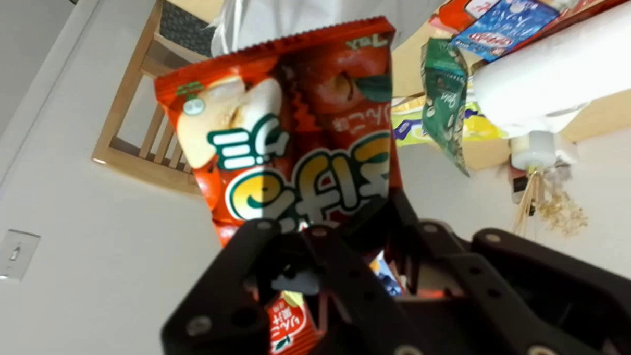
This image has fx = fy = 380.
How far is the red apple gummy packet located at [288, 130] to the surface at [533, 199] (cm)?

81.0

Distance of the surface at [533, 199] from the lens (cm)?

79.8

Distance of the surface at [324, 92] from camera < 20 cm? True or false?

true

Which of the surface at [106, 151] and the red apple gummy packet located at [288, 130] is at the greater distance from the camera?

surface at [106, 151]

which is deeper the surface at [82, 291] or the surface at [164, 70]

surface at [164, 70]

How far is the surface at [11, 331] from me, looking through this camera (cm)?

90.8

